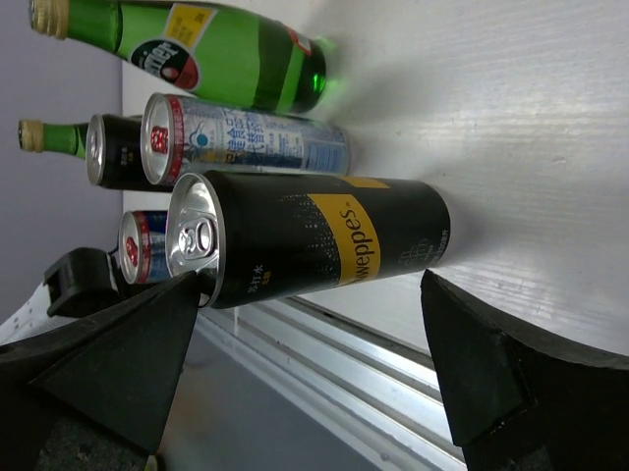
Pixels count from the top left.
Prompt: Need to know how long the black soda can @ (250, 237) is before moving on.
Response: 14.8 centimetres

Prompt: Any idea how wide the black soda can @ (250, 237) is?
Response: 5.1 centimetres

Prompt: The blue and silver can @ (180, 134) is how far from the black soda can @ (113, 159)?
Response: 9.8 centimetres

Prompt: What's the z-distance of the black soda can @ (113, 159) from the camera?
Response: 26.8 centimetres

